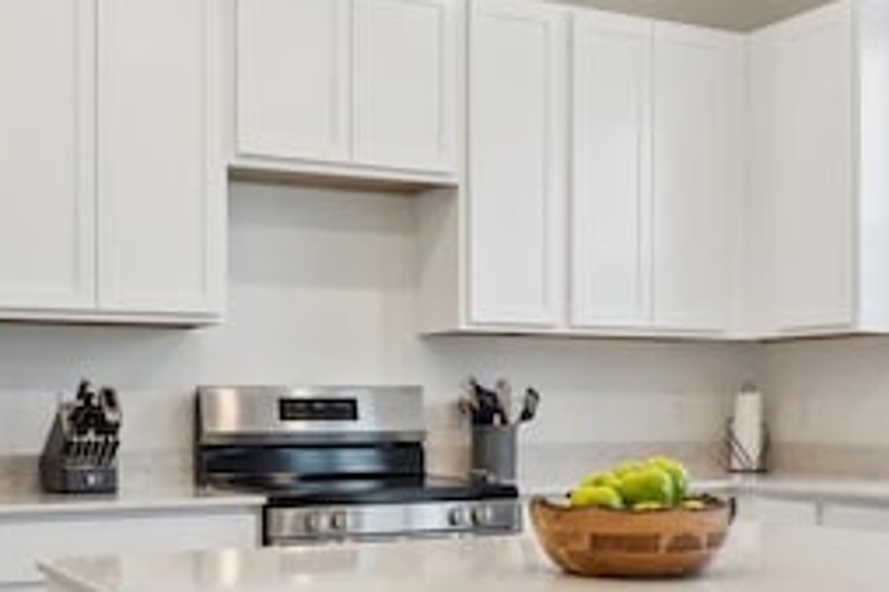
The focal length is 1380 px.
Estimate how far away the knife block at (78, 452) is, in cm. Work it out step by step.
Edges: (38, 456), (118, 456)
Actual size ≈ 21.3 cm
Size in pixels = 118 − 38 = 80 px
Distance = focal length × actual size / size in pixels = 1380 × 21.3 / 80 = 367.4 cm
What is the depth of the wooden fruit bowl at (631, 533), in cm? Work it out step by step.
Edges: (530, 526), (731, 526)
Actual size ≈ 27.4 cm
Size in pixels = 731 − 530 = 201 px
Distance = focal length × actual size / size in pixels = 1380 × 27.4 / 201 = 188.1 cm
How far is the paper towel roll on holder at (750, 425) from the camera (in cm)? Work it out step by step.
Edges: (747, 386), (747, 475)
Actual size ≈ 31.5 cm
Size in pixels = 475 − 386 = 89 px
Distance = focal length × actual size / size in pixels = 1380 × 31.5 / 89 = 488.4 cm
